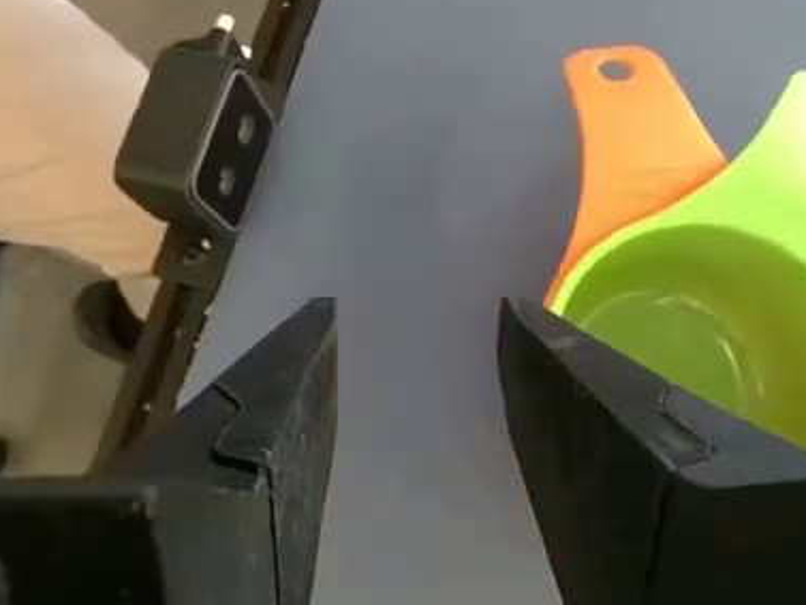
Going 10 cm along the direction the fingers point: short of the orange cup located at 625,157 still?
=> nope
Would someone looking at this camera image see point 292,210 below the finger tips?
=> nope
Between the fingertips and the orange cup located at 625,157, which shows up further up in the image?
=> the orange cup located at 625,157
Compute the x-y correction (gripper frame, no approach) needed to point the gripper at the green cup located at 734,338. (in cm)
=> 8.8 cm to the right, 3.9 cm down
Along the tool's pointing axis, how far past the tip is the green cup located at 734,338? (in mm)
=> 68 mm
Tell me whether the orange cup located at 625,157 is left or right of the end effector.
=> right
